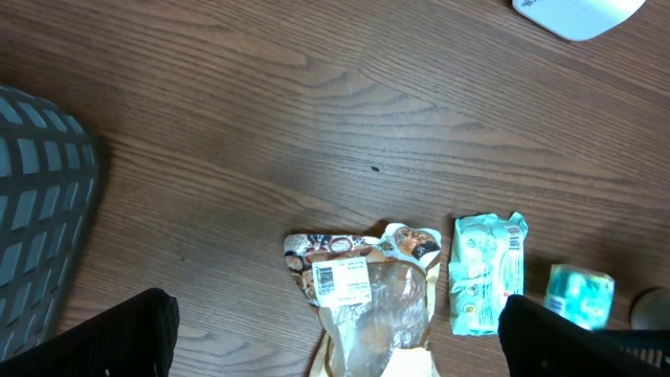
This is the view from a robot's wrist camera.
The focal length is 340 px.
Question: How much further from the camera does the spot at pixel <633, 180> appear to be than the spot at pixel <378, 274>? [cm] Leave out the unit.
Answer: 5.4

Question: The spot at pixel <468, 241> is less than 60 cm from camera, true? Reply YES or NO.
Answer: YES

Question: From this vantage point, how far off is the spot at pixel <646, 252>? [cm] Leave out the unit.
Answer: 37.7

Question: Please report the distance between the lens and the spot at pixel <222, 345>. [cm] Leave out the unit.
Answer: 34.1

Question: Estimate the distance between the camera and the spot at pixel <530, 92>. [cm] Leave out the unit.
Answer: 34.1

Question: Quick one: depth of the spot at pixel <381, 160>? [cm] Leave out the unit.
Answer: 33.4

Question: how far between the spot at pixel <633, 180> and the spot at pixel <378, 274>
[cm] Leave out the unit.
Answer: 30.2

